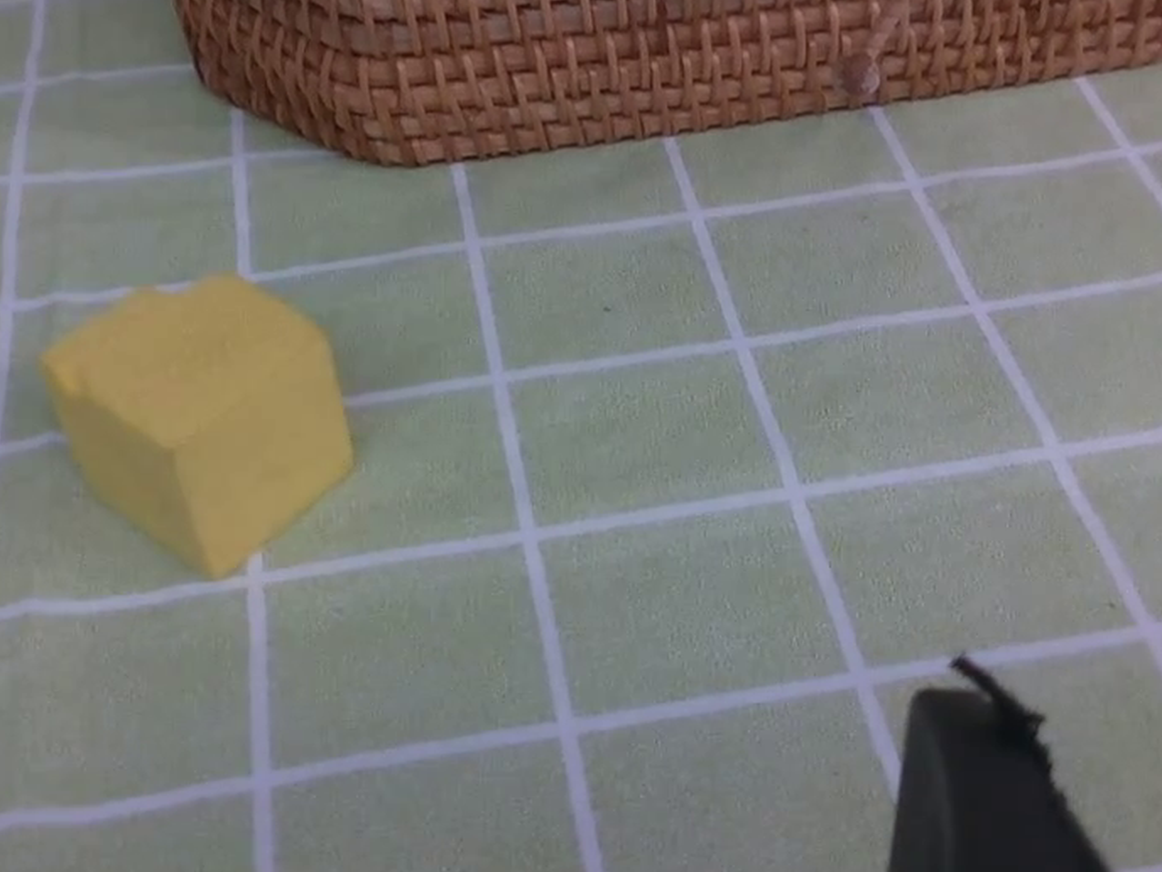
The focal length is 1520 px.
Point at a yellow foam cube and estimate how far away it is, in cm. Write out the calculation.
Location: (198, 403)
Opposite edges: (117, 304), (296, 518)
Size in pixels = sqrt((296 - 117)**2 + (518 - 304)**2) = 279 px
Physical size ~ 4.8 cm
Distance = focal length * physical size / size in pixels = 1520 * 4.8 / 279 = 26.2 cm
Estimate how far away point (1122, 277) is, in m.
0.303
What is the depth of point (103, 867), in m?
0.228
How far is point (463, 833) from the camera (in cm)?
22.9
